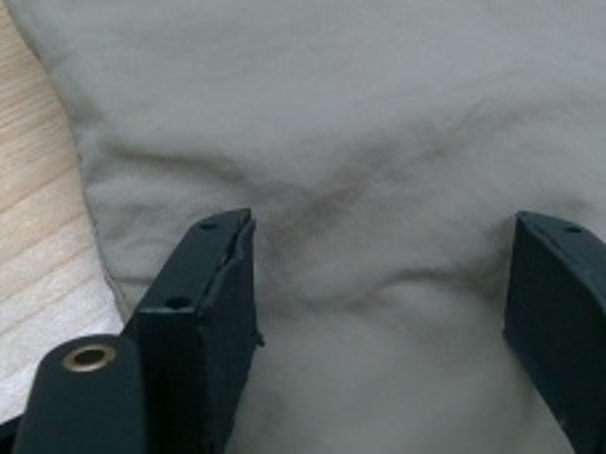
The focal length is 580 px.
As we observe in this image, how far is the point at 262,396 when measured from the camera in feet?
0.29

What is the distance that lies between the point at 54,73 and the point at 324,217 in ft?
0.23

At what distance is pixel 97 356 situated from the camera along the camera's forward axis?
6.8cm

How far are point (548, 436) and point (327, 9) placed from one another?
0.10 meters

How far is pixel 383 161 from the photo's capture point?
0.343ft

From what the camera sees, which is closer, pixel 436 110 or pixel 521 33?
pixel 436 110

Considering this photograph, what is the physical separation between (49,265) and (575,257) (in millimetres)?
96

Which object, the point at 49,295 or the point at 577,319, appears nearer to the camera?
the point at 577,319

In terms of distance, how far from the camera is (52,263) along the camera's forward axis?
118mm

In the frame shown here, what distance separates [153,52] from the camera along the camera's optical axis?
12.7 cm

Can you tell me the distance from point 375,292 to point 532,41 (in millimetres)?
73

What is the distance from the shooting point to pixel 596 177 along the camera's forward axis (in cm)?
10.4

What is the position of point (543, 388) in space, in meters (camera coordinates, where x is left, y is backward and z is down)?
(-0.034, -0.081, 0.023)

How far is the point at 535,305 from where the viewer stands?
0.09 metres

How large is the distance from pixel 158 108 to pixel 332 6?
0.05 m

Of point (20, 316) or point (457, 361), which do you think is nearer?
point (457, 361)

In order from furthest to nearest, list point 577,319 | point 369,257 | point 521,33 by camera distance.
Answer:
point 521,33, point 369,257, point 577,319

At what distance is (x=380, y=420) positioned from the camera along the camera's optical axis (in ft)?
0.29

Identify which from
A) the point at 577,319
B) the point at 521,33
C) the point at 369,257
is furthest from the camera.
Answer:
the point at 521,33

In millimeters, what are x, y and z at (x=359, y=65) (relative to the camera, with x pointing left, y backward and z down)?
(-12, -123, -34)

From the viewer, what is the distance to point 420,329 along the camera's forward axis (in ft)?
0.31

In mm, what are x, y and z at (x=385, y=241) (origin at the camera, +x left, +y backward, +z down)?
(-14, -99, 3)
